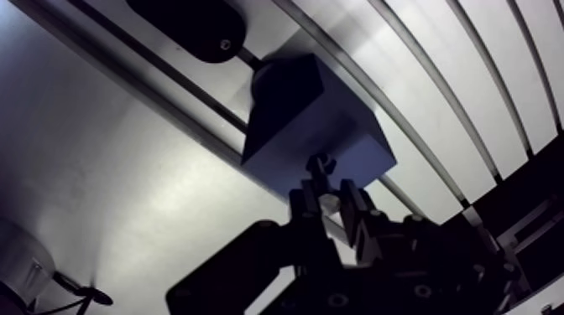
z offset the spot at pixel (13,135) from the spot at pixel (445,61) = 4.1 cm
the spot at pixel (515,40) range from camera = 20.8 cm
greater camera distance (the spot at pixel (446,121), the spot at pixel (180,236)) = the spot at pixel (180,236)
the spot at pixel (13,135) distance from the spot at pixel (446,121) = 44.2 cm
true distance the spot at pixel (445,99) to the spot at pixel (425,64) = 3.7 cm
